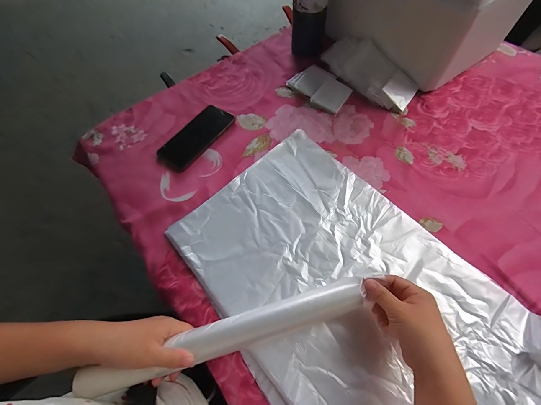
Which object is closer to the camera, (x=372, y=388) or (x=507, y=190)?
(x=372, y=388)

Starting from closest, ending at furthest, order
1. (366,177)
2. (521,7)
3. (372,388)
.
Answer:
(372,388) → (366,177) → (521,7)

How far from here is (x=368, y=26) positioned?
1.824ft

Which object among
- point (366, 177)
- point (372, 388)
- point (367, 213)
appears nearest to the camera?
point (372, 388)

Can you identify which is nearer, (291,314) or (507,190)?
(291,314)

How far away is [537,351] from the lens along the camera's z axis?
0.999 feet

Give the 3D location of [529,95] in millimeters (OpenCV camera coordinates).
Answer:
(540, -223, 527)

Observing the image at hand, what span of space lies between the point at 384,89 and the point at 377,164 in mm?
166

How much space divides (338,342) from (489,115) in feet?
1.740

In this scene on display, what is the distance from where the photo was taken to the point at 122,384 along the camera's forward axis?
0.988ft

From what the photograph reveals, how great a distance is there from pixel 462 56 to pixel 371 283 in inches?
19.34

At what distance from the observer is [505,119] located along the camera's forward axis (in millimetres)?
501

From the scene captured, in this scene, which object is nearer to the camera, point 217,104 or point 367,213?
point 367,213

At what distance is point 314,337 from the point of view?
336 millimetres

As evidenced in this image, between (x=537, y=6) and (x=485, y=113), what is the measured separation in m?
0.876

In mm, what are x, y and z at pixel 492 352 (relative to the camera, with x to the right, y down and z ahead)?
(277, 187, 315)

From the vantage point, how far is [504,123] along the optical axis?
497mm

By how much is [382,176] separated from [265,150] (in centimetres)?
22.2

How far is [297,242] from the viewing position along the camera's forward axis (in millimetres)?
398

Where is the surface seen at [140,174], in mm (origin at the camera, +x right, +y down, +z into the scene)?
(-253, -55, 492)

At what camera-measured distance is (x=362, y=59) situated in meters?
0.551

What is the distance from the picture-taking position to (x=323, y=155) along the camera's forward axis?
1.548 feet

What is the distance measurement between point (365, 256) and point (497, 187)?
0.912ft
